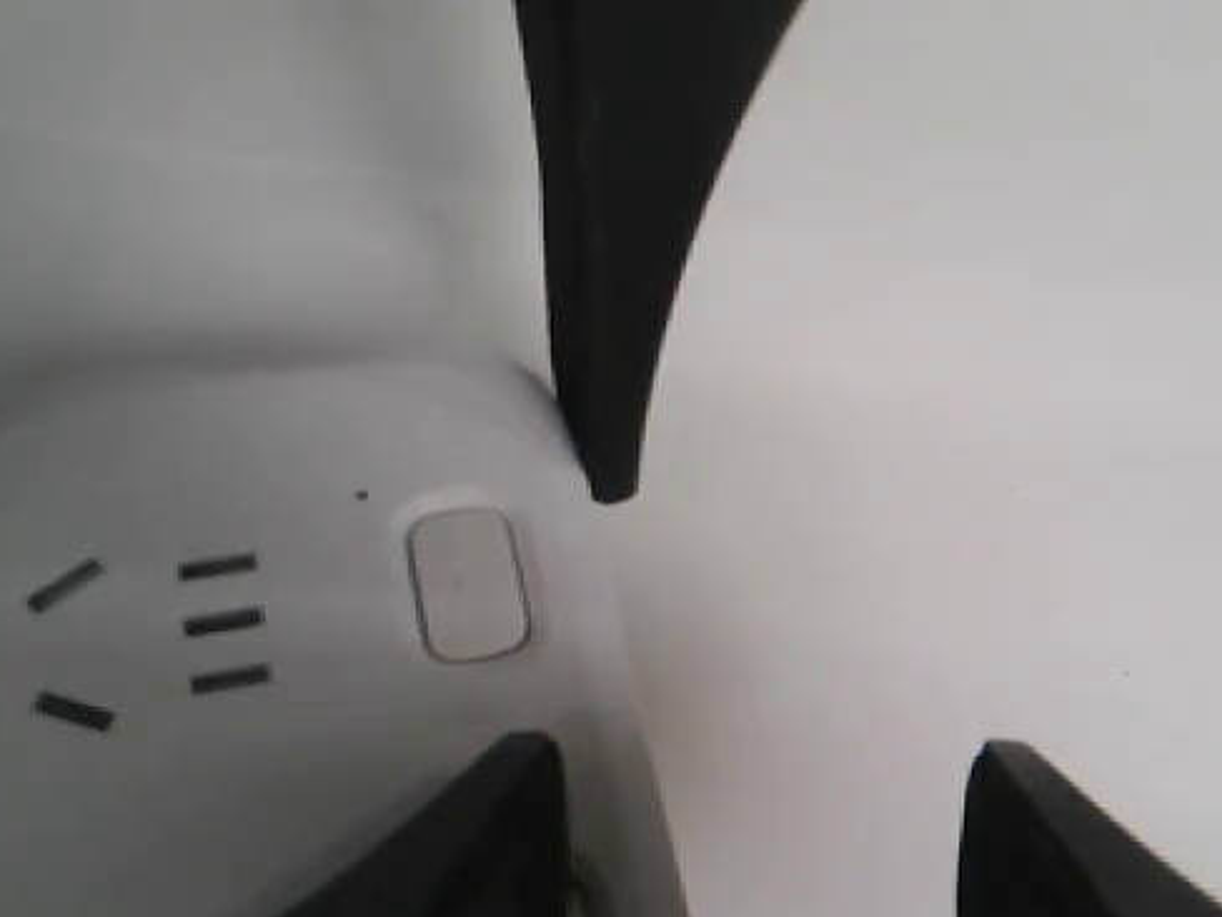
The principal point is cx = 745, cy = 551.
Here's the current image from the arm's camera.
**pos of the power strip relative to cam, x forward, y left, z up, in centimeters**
(12.7, 5.1, 0.8)

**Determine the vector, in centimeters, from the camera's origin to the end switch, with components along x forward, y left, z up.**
(12.9, 2.9, -0.3)

